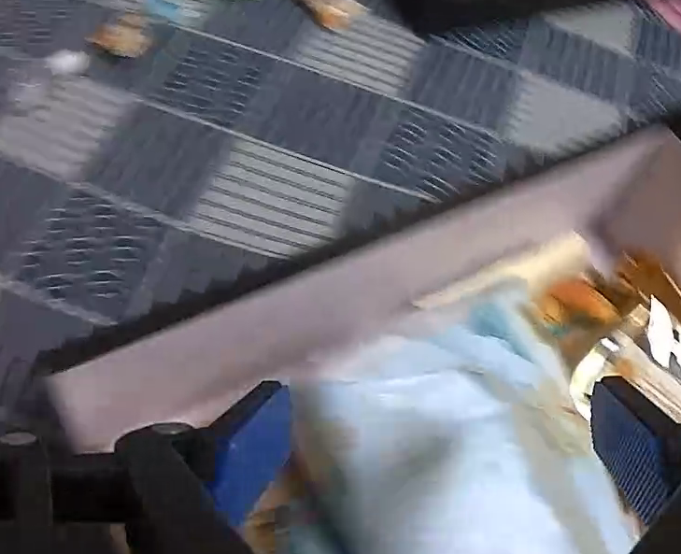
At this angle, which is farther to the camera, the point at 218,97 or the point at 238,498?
the point at 218,97

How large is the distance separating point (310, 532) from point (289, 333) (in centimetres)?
8.6

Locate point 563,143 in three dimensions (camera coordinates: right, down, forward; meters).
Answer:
(0.147, -0.088, 0.439)

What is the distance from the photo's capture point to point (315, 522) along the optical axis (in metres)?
0.231

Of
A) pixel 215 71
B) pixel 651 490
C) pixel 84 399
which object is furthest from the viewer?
pixel 215 71

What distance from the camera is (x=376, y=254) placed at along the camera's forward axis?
27.2 centimetres

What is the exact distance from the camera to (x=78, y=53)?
1.421 ft

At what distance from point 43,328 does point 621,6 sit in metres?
0.504

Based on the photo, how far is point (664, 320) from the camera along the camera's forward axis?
0.872 feet

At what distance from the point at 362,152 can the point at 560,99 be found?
15.3 cm

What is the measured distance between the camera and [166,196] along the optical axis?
388mm

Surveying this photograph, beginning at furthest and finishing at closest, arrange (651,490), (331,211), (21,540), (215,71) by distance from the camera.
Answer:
1. (215,71)
2. (331,211)
3. (651,490)
4. (21,540)

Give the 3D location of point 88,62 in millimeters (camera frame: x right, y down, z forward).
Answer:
(-173, -139, 431)

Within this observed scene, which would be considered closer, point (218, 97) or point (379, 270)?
point (379, 270)

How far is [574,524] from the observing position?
199 mm

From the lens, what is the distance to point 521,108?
44.9 centimetres

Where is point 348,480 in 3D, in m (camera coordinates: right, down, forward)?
(0.002, 0.065, 0.217)

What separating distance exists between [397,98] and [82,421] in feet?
0.981

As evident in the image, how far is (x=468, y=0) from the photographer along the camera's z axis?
460 mm

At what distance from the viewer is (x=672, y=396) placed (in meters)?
0.253

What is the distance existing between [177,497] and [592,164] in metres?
0.276

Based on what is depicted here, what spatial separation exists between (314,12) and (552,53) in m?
0.179

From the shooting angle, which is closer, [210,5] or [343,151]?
[343,151]
